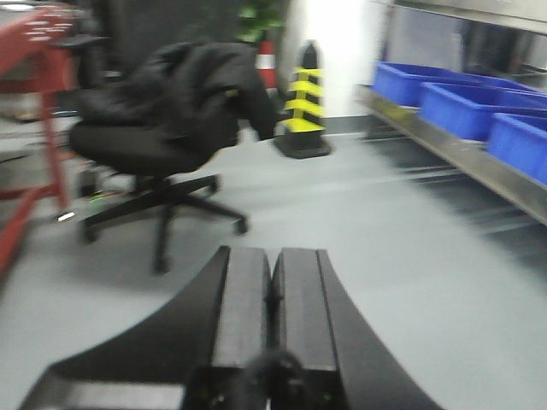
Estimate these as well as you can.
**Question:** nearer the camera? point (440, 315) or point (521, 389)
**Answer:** Point (521, 389)

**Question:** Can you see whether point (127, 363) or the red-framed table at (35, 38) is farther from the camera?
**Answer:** The red-framed table at (35, 38)

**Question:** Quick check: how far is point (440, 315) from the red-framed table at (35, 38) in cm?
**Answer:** 149 centimeters

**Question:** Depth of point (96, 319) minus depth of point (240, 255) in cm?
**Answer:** 122 centimeters

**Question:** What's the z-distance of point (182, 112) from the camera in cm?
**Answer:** 125 centimeters

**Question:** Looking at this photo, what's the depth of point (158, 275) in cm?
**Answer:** 152 centimeters

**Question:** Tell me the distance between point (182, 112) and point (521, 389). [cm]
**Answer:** 115 centimeters

